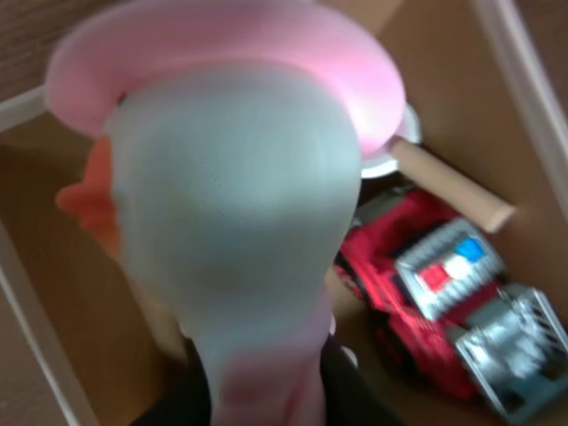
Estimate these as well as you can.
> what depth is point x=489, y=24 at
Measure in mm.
137 mm
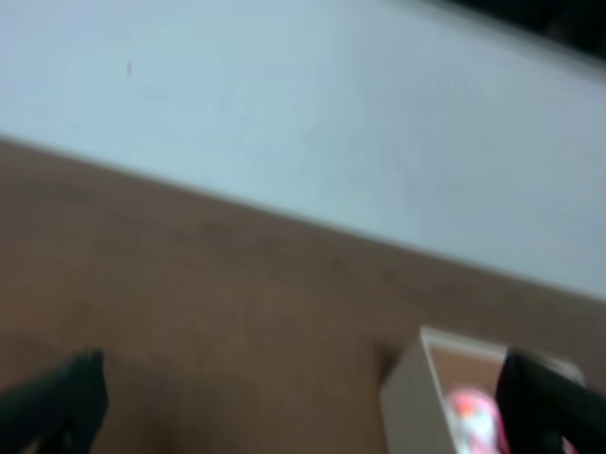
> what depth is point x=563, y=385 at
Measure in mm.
75 mm
